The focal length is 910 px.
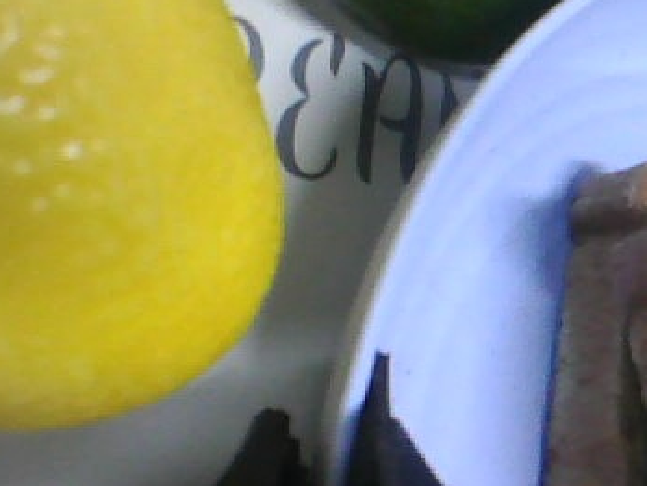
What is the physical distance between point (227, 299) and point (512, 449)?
0.087 m

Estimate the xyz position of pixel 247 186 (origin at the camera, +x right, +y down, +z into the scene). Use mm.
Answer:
(-8, -6, 96)

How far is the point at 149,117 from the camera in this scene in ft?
0.267

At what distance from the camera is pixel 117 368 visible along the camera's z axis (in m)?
0.091

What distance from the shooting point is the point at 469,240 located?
0.163m

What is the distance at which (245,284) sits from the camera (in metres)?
0.100

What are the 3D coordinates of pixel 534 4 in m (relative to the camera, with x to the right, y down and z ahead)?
(0.036, -0.041, 0.157)

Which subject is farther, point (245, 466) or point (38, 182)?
point (245, 466)

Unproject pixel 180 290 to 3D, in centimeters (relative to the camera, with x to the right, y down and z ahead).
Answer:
(-1.4, 0.5, 9.0)

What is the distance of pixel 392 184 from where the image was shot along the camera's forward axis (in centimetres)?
17.9

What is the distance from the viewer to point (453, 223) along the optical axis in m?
0.158

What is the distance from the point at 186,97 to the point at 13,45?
0.018 meters

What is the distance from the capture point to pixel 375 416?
0.110m

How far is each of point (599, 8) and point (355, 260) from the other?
0.061 metres

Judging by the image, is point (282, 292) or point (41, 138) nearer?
point (41, 138)

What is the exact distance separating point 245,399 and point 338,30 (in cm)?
7.7

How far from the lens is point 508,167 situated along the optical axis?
167 mm

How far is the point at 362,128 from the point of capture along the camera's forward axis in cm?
17.8

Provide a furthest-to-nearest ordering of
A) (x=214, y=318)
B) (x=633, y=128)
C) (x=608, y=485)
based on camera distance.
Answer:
1. (x=633, y=128)
2. (x=608, y=485)
3. (x=214, y=318)

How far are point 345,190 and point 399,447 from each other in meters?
0.077

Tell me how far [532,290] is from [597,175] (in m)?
0.028

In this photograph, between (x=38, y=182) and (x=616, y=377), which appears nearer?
(x=38, y=182)

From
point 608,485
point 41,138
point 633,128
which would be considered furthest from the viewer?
point 633,128
